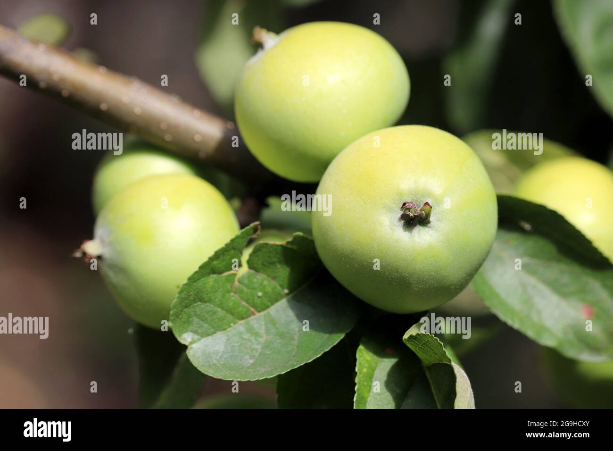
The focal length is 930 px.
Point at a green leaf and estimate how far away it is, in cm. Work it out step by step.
Pixel: (260, 310)
Edges: (172, 328), (354, 297)
Apparent span = √((354 − 172)² + (328 − 297)²) = 185 px
Actual span ≈ 4.9 cm
Depth = focal length × actual span / apparent span = 930 × 4.9 / 185 = 24.6 cm
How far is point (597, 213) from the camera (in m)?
0.29
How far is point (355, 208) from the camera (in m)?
0.23
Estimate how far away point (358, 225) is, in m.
0.23
